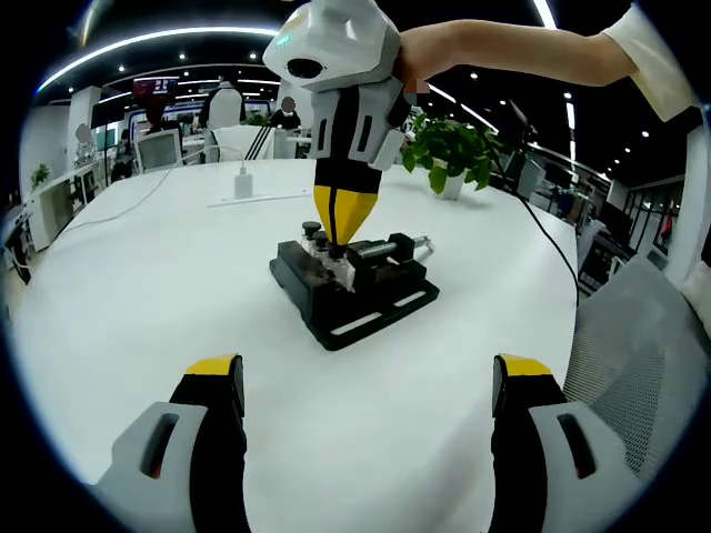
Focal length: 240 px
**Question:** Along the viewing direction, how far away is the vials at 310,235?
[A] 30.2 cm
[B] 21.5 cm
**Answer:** [B]

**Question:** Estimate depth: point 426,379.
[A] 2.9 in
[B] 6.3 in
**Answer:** [B]

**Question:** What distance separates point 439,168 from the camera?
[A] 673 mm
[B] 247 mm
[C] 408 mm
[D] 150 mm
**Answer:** [A]

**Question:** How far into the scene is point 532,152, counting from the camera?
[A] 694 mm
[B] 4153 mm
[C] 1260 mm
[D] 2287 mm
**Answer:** [B]

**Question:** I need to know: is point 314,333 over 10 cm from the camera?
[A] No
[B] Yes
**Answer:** [B]

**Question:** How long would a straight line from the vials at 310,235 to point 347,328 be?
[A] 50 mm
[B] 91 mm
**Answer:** [B]

